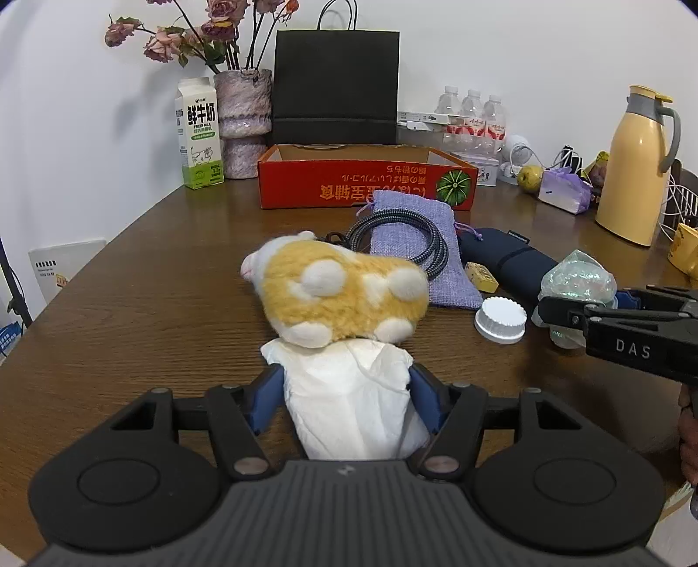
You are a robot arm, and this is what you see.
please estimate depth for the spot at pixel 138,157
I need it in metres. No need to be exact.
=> around 0.68 metres
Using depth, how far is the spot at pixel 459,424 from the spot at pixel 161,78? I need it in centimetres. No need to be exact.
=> around 90 centimetres
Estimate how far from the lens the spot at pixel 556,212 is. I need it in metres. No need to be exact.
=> around 0.54 metres
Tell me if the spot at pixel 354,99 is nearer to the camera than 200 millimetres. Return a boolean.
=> false
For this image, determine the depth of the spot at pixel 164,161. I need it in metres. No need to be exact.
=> around 0.69 metres
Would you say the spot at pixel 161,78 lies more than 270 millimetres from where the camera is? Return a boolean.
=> true
